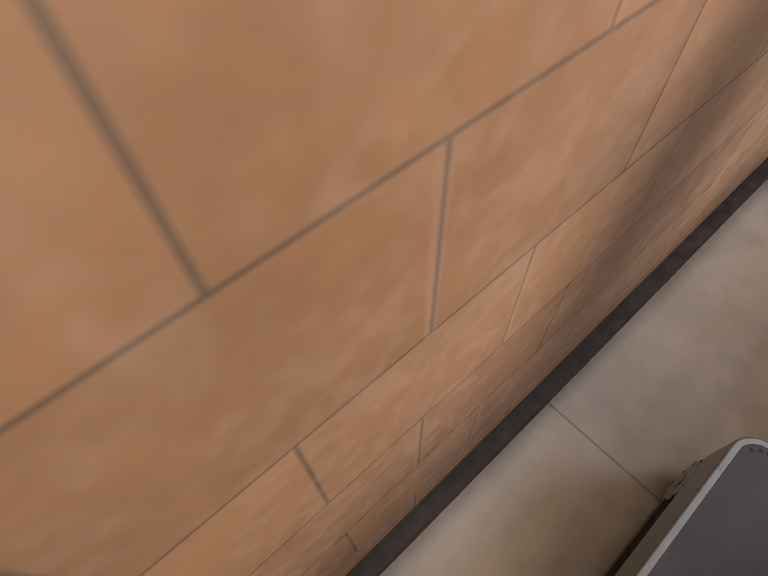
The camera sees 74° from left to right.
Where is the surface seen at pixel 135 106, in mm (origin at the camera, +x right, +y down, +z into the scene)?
(-73, -53, 148)

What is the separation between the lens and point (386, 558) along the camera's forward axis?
105.7 cm

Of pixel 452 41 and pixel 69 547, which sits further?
pixel 69 547

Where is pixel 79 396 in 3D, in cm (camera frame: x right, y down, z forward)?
(-12.4, 4.4, 20.6)

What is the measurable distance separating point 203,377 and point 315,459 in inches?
9.01

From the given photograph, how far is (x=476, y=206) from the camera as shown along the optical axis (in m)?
0.354

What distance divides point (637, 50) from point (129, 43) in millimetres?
369

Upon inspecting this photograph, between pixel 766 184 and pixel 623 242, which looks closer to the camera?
pixel 623 242

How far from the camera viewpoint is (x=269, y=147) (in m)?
0.193

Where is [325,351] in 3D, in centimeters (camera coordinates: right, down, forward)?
(-3.9, 4.2, 33.4)

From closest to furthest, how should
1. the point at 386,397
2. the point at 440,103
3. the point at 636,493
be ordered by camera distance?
1. the point at 440,103
2. the point at 386,397
3. the point at 636,493

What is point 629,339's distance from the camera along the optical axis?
1.424 meters

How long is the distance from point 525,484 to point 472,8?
3.929ft

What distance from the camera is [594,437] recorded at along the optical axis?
1274 mm

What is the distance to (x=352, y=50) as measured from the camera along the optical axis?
191 mm

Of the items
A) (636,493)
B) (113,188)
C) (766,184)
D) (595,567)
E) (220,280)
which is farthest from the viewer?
(766,184)

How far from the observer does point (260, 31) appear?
16.0 cm

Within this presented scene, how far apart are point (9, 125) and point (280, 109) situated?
0.275ft

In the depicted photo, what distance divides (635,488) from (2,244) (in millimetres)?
1364

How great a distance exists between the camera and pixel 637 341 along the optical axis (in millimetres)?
1420

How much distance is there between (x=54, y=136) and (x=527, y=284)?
514mm

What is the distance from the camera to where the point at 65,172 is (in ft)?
0.480
